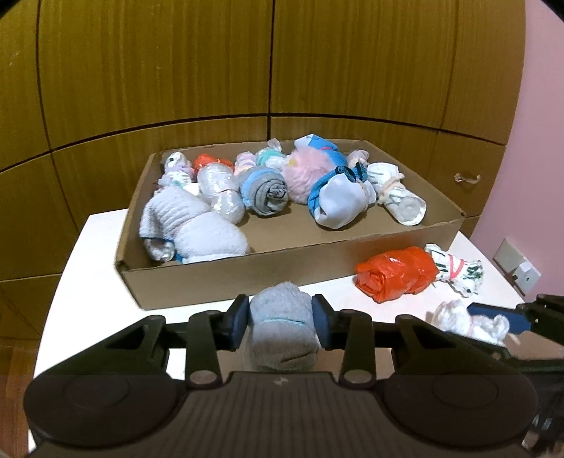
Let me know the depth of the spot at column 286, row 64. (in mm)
281
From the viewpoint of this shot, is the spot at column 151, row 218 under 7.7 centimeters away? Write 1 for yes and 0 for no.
0
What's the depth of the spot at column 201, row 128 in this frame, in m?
0.303
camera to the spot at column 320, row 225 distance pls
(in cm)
25.7
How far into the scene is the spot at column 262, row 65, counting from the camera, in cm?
27.5
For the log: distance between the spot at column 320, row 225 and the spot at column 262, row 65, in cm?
21.1
